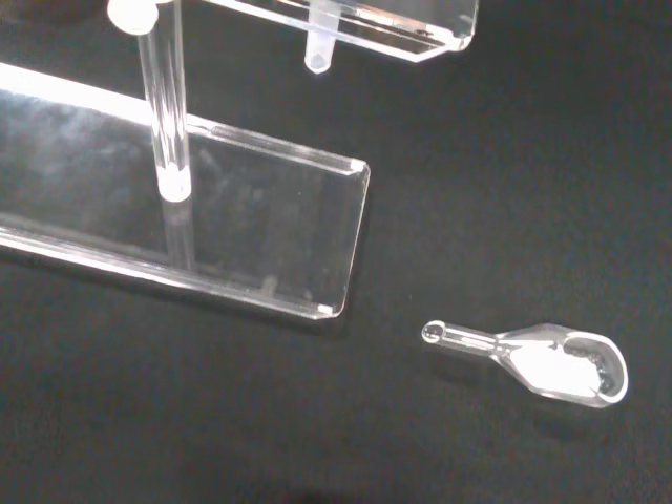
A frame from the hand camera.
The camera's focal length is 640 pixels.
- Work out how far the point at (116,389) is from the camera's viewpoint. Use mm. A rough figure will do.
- 296 millimeters.
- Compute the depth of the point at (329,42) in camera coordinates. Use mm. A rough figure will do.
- 222 millimeters.
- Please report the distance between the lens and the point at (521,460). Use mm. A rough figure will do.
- 317 millimeters.
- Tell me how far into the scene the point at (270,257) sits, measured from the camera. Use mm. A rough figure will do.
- 337 millimeters.
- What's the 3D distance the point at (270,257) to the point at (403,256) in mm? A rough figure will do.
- 74 millimeters.
